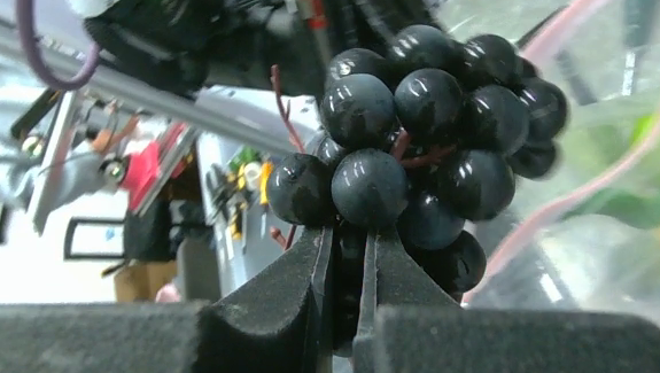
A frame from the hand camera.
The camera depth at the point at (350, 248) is 0.11 metres.
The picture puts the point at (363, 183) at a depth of 0.12 metres.
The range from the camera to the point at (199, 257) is 1.22 metres.
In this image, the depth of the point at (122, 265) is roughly 1.99 metres.
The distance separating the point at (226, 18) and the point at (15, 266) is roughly 2.87 metres.
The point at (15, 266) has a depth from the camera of 2.66 metres.
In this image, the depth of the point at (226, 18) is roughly 0.27 metres.
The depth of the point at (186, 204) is 1.85 metres.
